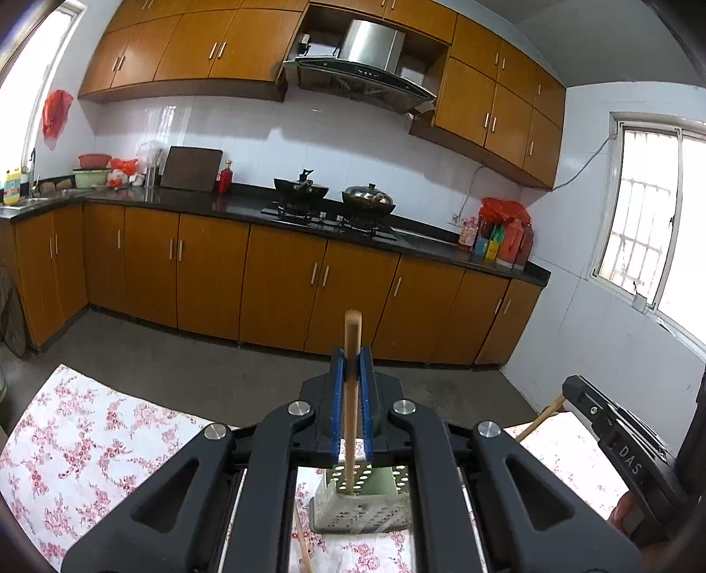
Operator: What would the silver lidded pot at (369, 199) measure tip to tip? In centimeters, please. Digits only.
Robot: 29.8
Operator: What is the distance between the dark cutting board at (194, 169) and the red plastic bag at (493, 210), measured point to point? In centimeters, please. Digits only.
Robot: 215.6
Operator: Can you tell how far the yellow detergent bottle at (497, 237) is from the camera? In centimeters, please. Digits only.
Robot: 183.1
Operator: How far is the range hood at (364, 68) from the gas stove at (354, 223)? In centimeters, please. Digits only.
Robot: 88.1
